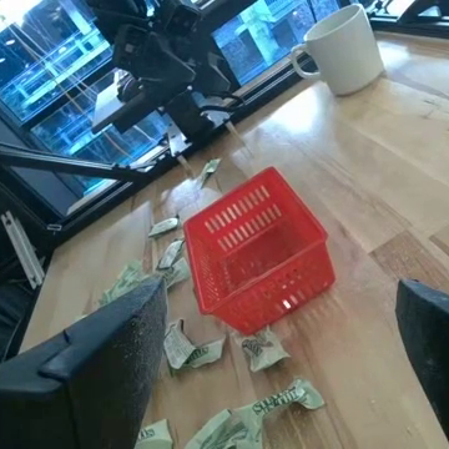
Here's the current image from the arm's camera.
What lateral offset separates the red basket near (x=240, y=260) from the gripper's fingertips? Answer in metres. Just the number. Count right as positive. -> -0.020
As the gripper's camera sees it, which way, up or down, to aim at the pale green-and-white wrapper near (x=232, y=429)? -> down
How far must I translate sideways so my jaws align with the pale green-and-white wrapper near (x=232, y=429)? Answer in metres. Just the number. Positive means right. -> -0.022
How far forward of the tool tip is the pale green-and-white wrapper near (x=232, y=429), along the tool axis? Answer in metres. Just the number. -> 0.121
Forward gap along the gripper's pointing direction between gripper tips and the red basket near (x=240, y=260)? Answer in metres. Just the number. -> 0.289
